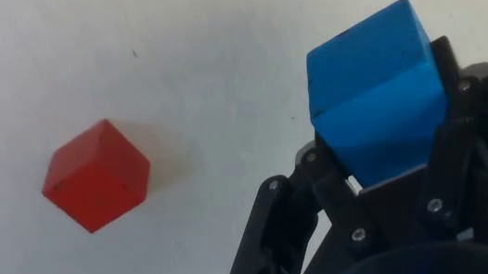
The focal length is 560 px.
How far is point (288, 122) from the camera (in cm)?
43.7
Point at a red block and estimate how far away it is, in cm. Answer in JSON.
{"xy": [97, 173], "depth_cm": 38.0}
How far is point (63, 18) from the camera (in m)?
0.367
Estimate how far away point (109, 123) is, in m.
0.414
